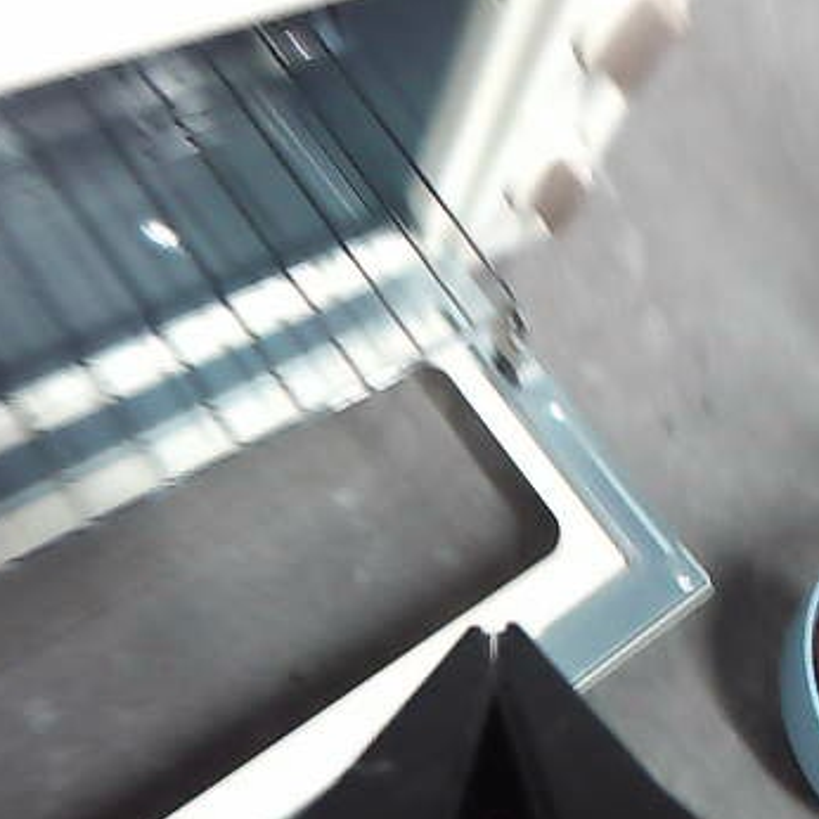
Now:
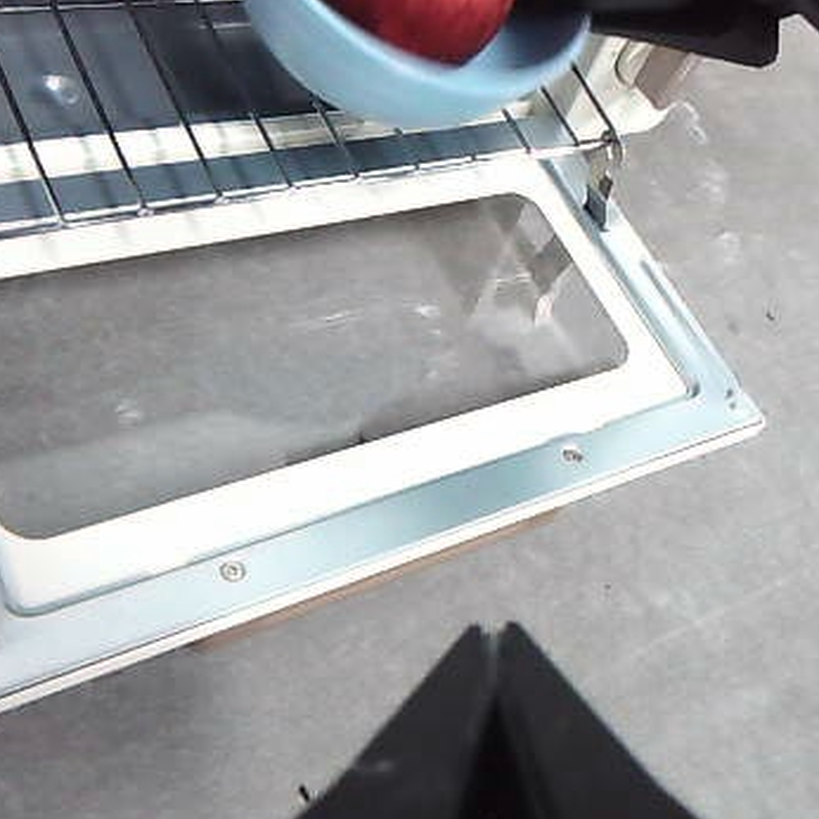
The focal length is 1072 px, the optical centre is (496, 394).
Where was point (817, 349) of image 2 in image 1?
[758, 430]
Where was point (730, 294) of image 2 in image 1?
[660, 387]
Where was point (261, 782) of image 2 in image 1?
out of view
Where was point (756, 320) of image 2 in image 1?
[692, 413]
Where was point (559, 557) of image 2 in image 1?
hidden
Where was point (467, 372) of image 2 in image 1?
[391, 564]
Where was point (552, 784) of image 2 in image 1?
on the gripper
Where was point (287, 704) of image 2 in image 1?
out of view
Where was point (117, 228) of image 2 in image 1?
out of view
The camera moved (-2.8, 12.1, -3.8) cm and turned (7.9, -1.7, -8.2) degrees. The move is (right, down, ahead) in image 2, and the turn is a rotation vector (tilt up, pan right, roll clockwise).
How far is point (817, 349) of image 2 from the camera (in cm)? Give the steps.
Same point in image 1: (758, 430)
Lens distortion: small
With the camera's turn undone = (758, 430) rotated by (-7.9, 1.7, 8.2) degrees = (778, 621)
Shift in y = 621 - 349 = 272 px
Pixels from centre = 621 - 394 = 227 px
Depth = (focal length * move down - pixels from centre * move ahead) / shift = (1072 * 12.1 - 227 * (-3.8)) / 272 = (12971.2 - (-862.6)) / 272 = 13833.8 / 272 = 50.9 cm
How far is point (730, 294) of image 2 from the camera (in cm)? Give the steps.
Same point in image 1: (660, 387)
Lens distortion: small
With the camera's turn undone = (660, 387) rotated by (-7.9, 1.7, 8.2) degrees = (683, 562)
Shift in y = 562 - 294 = 268 px
Pixels from centre = 562 - 394 = 168 px
Depth = (focal length * move down - pixels from centre * move ahead) / shift = (1072 * 12.1 - 168 * (-3.8)) / 268 = (12971.2 - (-638.4)) / 268 = 13609.6 / 268 = 50.8 cm
